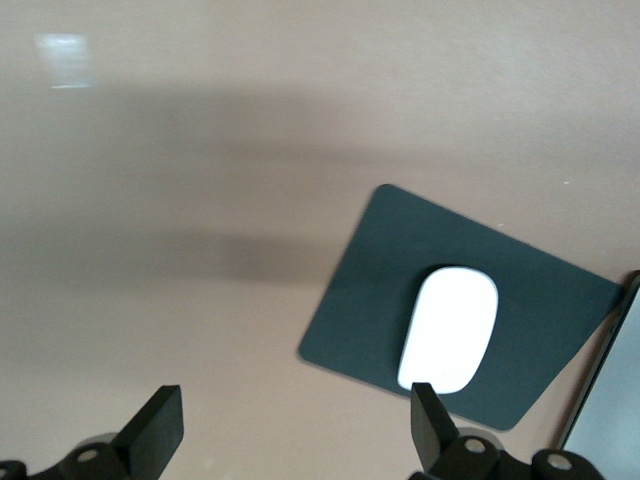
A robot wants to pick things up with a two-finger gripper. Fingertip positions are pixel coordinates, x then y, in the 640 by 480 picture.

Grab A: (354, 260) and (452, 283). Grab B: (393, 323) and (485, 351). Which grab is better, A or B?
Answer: B

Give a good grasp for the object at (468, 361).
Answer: [[393, 319], [495, 334]]

